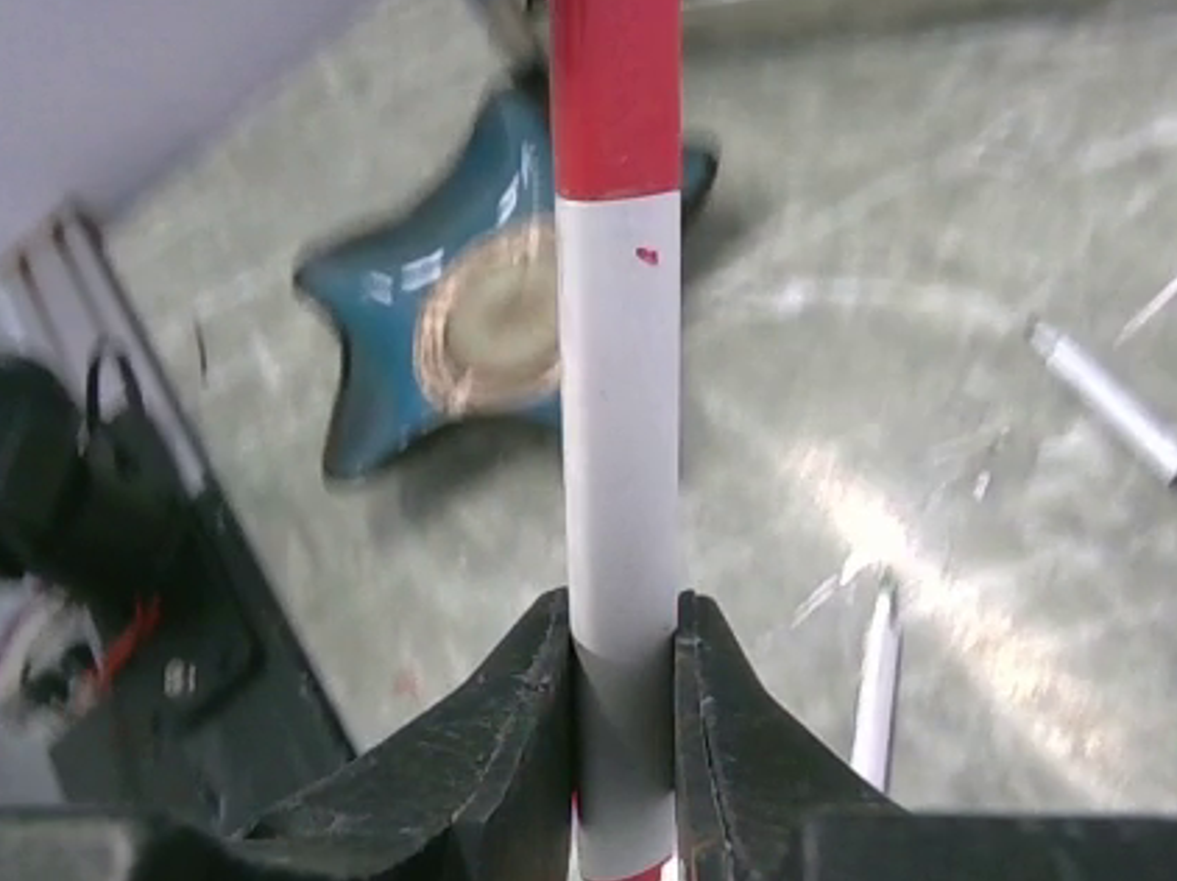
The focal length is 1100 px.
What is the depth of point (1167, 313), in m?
0.407
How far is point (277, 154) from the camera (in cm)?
65.6
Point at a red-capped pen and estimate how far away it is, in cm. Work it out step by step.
Position in the image: (620, 380)
Endpoints: (561, 374), (680, 372)
Size in pixels = sqrt((680 - 561)**2 + (374 - 372)**2) = 119 px
Real size ~ 1.2 cm
Depth = focal length * real size / size in pixels = 1100 * 1.2 / 119 = 11.1 cm
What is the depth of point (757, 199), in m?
0.503
